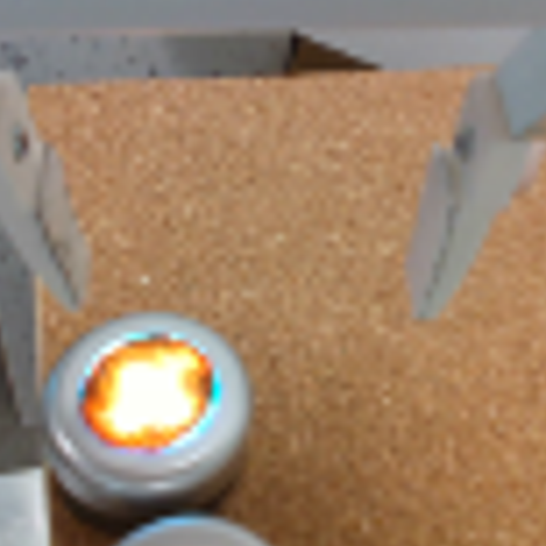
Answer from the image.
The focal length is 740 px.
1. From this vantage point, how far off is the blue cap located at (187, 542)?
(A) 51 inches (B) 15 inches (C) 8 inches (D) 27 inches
C
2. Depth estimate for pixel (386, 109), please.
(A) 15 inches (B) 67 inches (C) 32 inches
A
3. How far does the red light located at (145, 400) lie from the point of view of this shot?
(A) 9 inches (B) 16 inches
A
